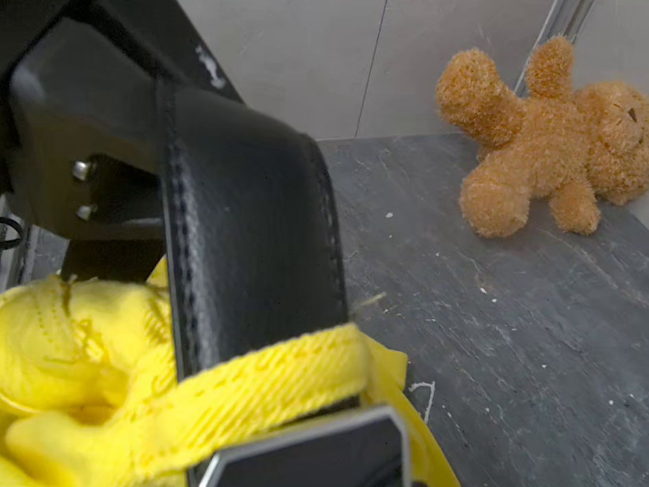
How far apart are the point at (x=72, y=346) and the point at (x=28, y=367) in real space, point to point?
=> 0.5 inches
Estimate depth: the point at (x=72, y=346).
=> 4.5 inches
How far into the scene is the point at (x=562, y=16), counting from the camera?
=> 26.7 inches
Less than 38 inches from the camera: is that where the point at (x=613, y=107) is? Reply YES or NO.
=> YES
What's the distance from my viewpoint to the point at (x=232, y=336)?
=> 3.1 inches
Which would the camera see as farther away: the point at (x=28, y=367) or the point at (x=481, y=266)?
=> the point at (x=481, y=266)
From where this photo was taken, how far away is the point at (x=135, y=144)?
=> 3.8 inches
